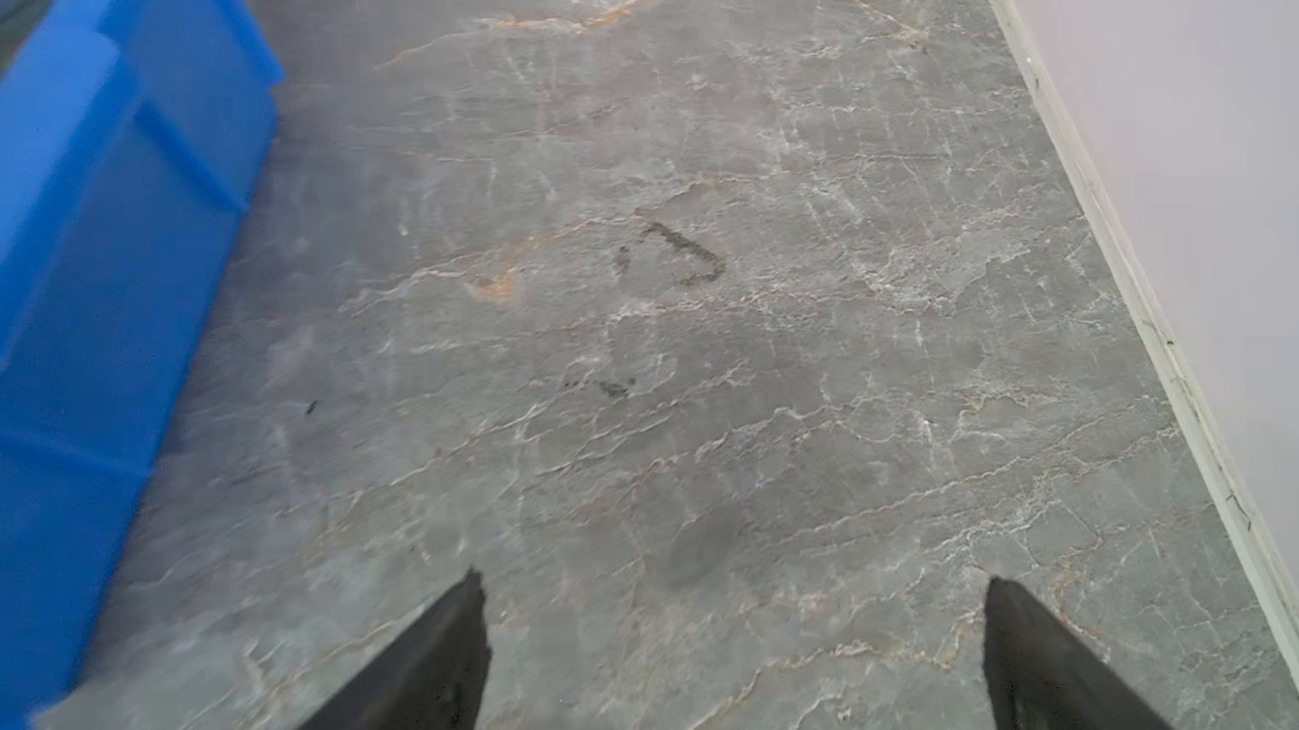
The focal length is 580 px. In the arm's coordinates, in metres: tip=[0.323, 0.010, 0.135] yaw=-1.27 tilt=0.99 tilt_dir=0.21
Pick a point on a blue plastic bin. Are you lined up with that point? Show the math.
Blue plastic bin: pixel (71, 228)
Spot straight below the gripper: (677, 626)
Gap right in the image ≈ -0.161 m
Gap up in the image ≈ 0.080 m
Image right, in the arm's axes = (cos(yaw), sin(yaw)) = (cos(-1.27), sin(-1.27)) = (0.296, -0.955)
Image up, in the arm's axes = (-sin(yaw), cos(yaw)) = (0.955, 0.296)
Move = gap right × image right + gap up × image up = -0.161 × (0.296, -0.955) + 0.080 × (0.955, 0.296) = (0.029, 0.177) m
New position = tip + move = (0.323, 0.010) + (0.029, 0.177) = (0.352, 0.187) m
Distance to move = √(0.029² + 0.177²) = 0.179 m
Lined up (within 0.02 m)? 0.179 ≥ 0.02, so no
